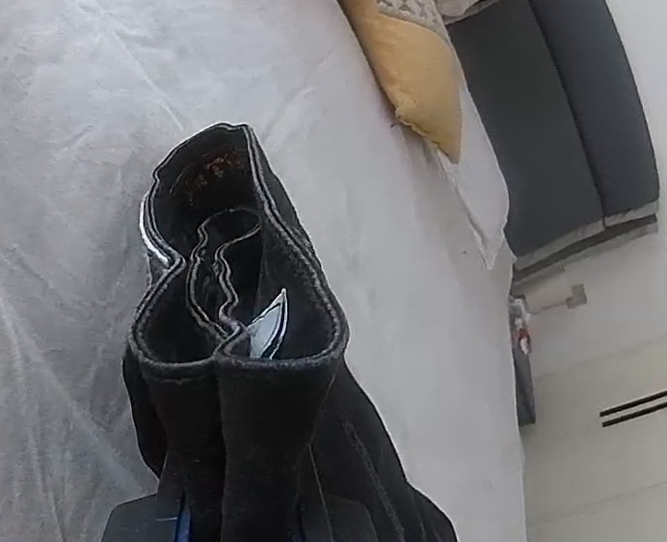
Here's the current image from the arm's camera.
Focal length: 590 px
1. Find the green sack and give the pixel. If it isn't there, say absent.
absent
2. Where in the image can you see the black pants? If it isn't there, say absent.
(255, 452)
3. How much distance separates the camera from the surface at (539, 409)? Round it.
~2.7m
